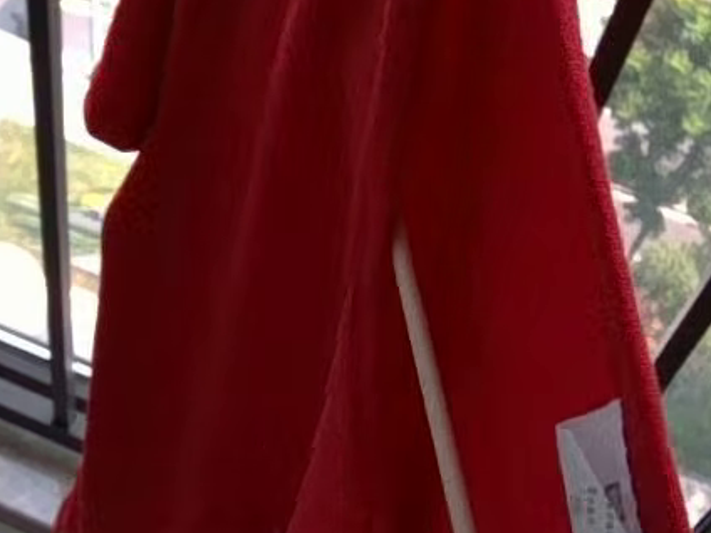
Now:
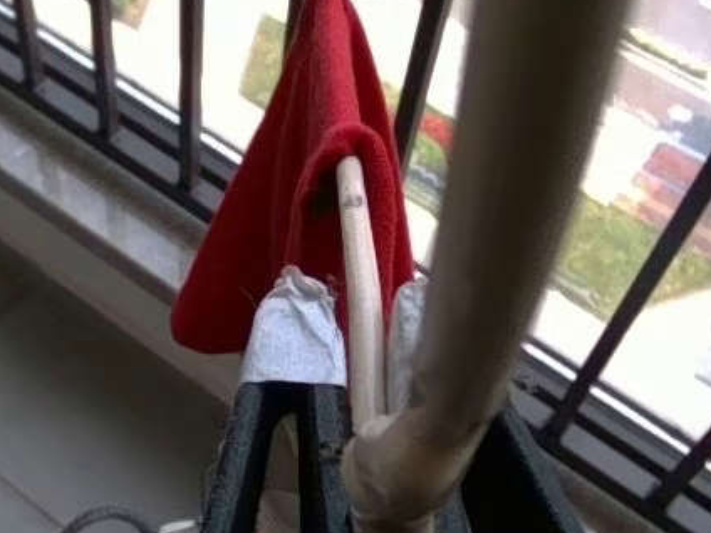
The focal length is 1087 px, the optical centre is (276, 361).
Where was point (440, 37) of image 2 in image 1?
hidden
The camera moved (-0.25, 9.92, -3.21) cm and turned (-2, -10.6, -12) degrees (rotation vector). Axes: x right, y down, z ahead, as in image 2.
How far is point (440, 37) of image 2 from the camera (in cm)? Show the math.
In image 1: hidden, so can't triangulate
Depth ≈ 91.7 cm
